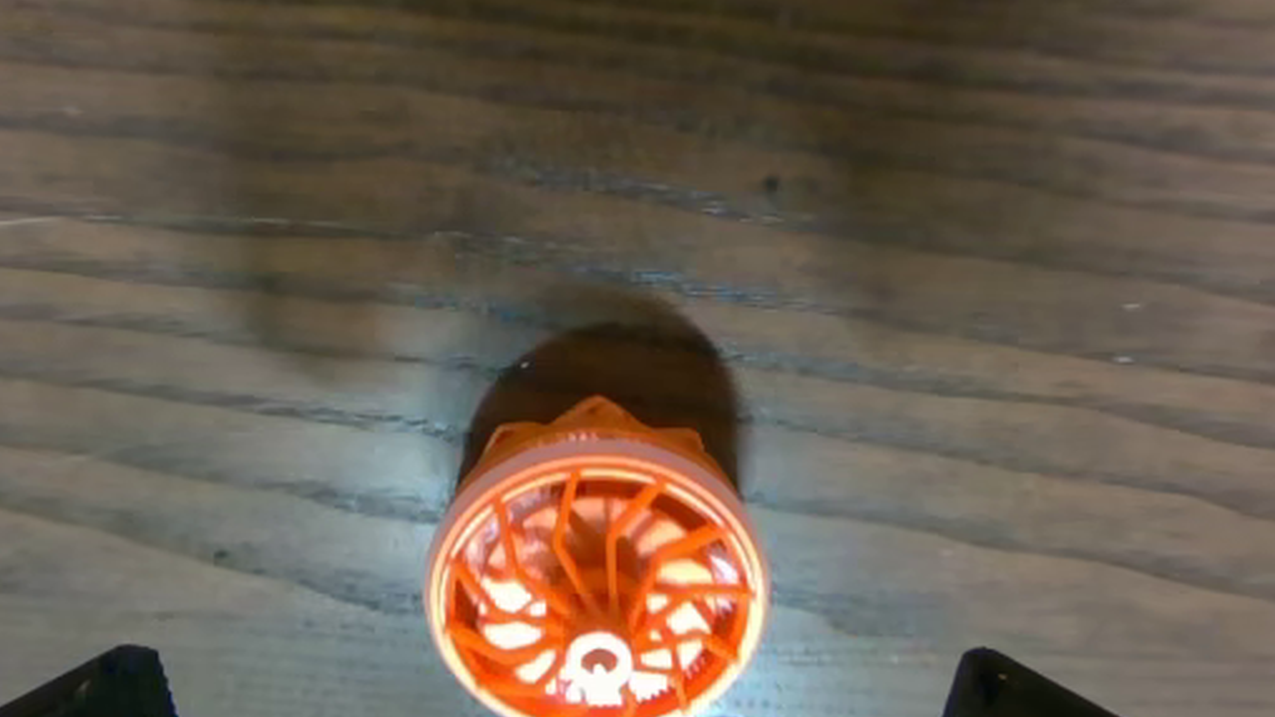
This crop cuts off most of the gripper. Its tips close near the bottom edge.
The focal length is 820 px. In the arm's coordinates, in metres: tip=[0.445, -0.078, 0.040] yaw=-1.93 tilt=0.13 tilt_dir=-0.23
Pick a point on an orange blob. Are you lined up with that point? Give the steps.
Orange blob: pixel (594, 592)
Where the gripper would land: (541, 584)
Gap right in the image ≈ 0.008 m
Gap up in the image ≈ -0.001 m
Image right, in the arm's axes = (cos(yaw), sin(yaw)) = (cos(-1.93), sin(-1.93)) = (-0.352, -0.936)
Image up, in the arm's axes = (-sin(yaw), cos(yaw)) = (0.936, -0.352)
Move = gap right × image right + gap up × image up = 0.008 × (-0.352, -0.936) + (-0.001) × (0.936, -0.352) = (-0.004, -0.007) m
Target = tip + move = (0.445, -0.078) + (-0.004, -0.007) = (0.441, -0.085) m
Length of the move = √((-0.004)² + (-0.007)²) = 0.008 m
Lined up (within 0.02 m)? 0.008 < 0.02, so yes
